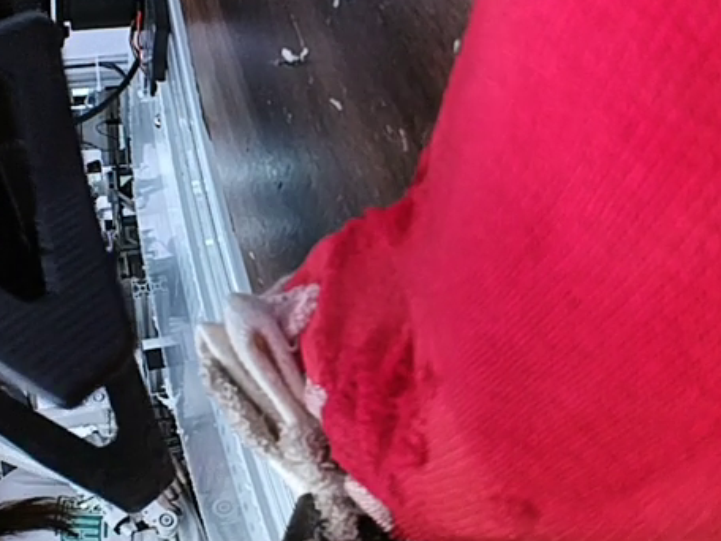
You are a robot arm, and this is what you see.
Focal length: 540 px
Q1. Which has the lower depth value, the point at 65,497 or the point at 83,473?
A1. the point at 83,473

Q2. In three-dimensional space, how far apart are the point at 445,410 and the point at 361,459, in m?
A2. 0.016 m

Q3. Check whether the distance from the camera to the point at 103,533 is below 0.3 m. Return a boolean.
A3. false

